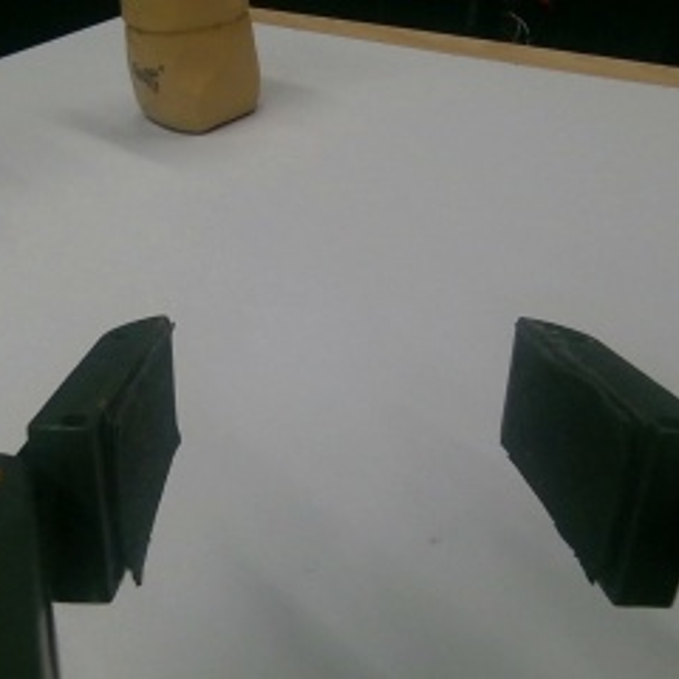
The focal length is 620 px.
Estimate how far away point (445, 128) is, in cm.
34.3
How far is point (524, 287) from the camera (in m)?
0.23
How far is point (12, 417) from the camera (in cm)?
20.8
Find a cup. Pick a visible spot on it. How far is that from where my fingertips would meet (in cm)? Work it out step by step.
Where the fingertips would meet: pixel (335, 375), depth ~ 11.2 cm
Cup: pixel (193, 66), depth ~ 34.3 cm
Ahead = object depth - fingertip depth = 34.3 - 11.2 = 23.1 cm
Right of the fingertips ~ -6.1 cm
Down from the fingertips ~ -15.9 cm
Distance = sqrt(ahead**2 + right**2 + down**2) = sqrt(23.1**2 + (-6.1)**2 + (-15.9)**2) = 28.7 cm
